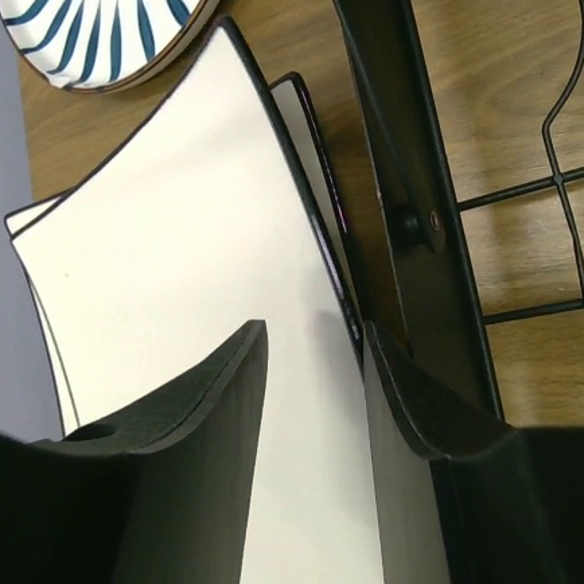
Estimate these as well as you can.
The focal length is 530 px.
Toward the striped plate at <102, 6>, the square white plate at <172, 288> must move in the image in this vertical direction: up.
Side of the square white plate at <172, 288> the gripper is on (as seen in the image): right
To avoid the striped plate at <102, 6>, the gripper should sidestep right.
